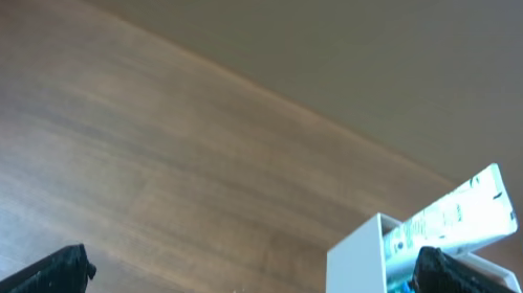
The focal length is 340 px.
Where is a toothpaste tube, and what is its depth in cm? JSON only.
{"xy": [469, 219], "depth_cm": 28.3}
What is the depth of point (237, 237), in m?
0.40
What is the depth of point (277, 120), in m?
0.56
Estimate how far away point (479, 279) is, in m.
0.07
